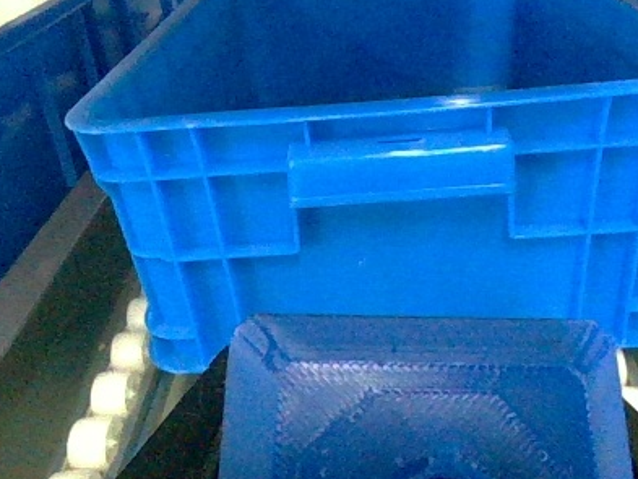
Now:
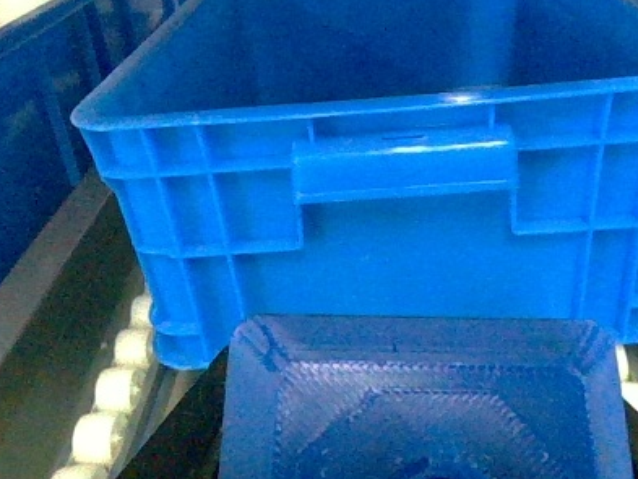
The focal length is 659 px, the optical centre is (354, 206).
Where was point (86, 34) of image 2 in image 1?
[84, 36]
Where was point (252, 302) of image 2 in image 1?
[248, 306]
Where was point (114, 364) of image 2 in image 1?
[110, 368]
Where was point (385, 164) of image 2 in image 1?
[382, 168]
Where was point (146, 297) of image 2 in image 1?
[142, 301]
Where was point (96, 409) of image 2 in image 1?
[91, 414]
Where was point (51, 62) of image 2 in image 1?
[48, 63]
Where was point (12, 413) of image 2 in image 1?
[7, 417]
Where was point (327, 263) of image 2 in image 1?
[323, 267]
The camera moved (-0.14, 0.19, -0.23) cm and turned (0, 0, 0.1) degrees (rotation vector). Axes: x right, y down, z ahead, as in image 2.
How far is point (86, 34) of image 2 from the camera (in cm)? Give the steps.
Same point in image 1: (84, 36)
Lens distortion: small
With the camera's turn undone = (84, 36) rotated by (0, 0, -0.1) degrees = (84, 36)
Parallax in x = 84 - 86 = -2 px, too small to triangulate
Estimated depth: about 65.7 cm
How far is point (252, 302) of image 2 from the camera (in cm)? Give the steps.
Same point in image 1: (248, 306)
Lens distortion: small
With the camera's turn undone = (248, 306) rotated by (0, 0, -0.1) degrees = (248, 306)
Parallax in x = 248 - 252 = -4 px, too small to triangulate
Estimated depth: about 36.3 cm
